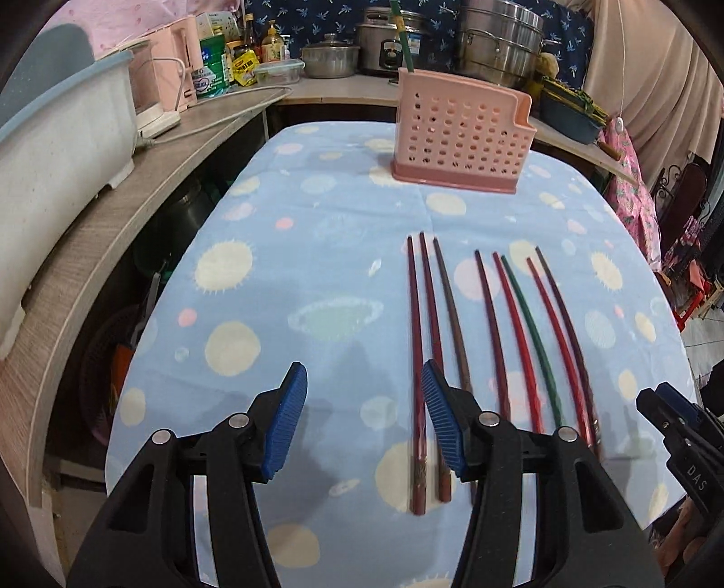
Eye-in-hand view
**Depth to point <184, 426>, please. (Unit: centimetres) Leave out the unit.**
15.5

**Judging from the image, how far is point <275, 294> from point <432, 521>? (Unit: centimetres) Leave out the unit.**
21.1

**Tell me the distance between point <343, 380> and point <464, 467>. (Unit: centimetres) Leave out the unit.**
13.1

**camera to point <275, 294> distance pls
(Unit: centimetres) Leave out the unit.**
22.8

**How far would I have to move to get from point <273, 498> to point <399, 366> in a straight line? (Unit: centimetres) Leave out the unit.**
12.8

